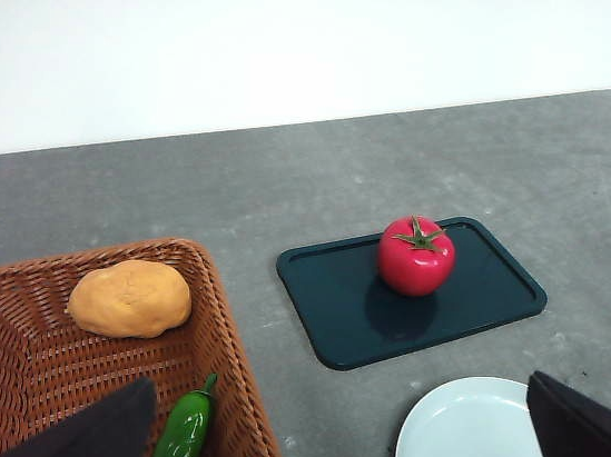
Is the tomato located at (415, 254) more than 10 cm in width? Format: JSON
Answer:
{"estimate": false}
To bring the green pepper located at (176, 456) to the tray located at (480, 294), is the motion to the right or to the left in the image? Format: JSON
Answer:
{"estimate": "right"}
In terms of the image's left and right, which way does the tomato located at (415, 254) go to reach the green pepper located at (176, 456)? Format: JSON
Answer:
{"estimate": "left"}
